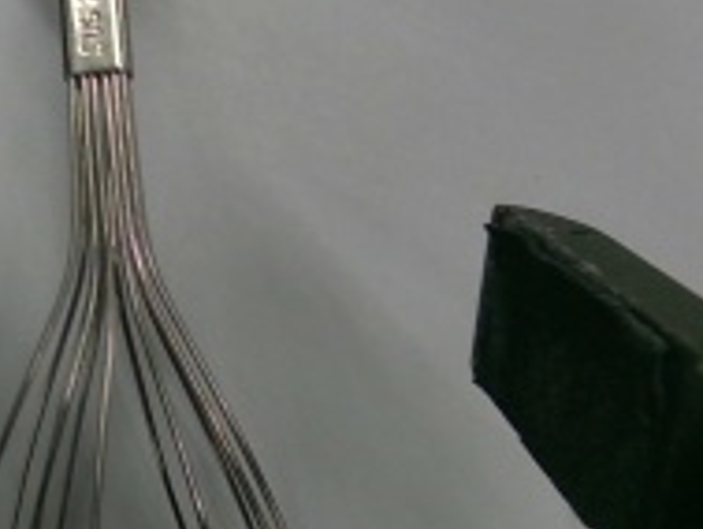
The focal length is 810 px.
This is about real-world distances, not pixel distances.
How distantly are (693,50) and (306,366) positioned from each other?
9.0 cm

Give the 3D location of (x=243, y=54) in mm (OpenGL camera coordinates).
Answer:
(-19, 36, -137)

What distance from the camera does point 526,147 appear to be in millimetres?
151

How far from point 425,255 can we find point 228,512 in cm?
5.6

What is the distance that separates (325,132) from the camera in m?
0.141

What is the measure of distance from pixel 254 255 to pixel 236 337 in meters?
0.014

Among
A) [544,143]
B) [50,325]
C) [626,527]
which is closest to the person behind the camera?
[626,527]

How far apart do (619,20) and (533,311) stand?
0.271ft

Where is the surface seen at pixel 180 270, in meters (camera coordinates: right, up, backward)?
(-0.029, -0.001, -0.134)

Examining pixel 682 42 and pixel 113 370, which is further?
pixel 682 42

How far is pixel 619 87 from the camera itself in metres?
0.156

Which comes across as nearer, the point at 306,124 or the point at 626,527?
the point at 626,527

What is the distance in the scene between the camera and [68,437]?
0.129m

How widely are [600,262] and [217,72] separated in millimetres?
74

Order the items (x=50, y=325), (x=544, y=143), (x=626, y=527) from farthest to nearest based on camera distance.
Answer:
(x=544, y=143), (x=50, y=325), (x=626, y=527)

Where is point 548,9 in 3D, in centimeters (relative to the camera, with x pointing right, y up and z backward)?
(3.4, 4.5, -15.2)

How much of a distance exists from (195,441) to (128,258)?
0.034 metres

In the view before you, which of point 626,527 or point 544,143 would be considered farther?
point 544,143

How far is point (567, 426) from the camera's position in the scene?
90 millimetres

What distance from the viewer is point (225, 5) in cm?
13.5

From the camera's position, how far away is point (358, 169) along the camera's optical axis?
143mm

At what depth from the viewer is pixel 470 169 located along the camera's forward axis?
0.148m

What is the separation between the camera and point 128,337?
5.02 inches
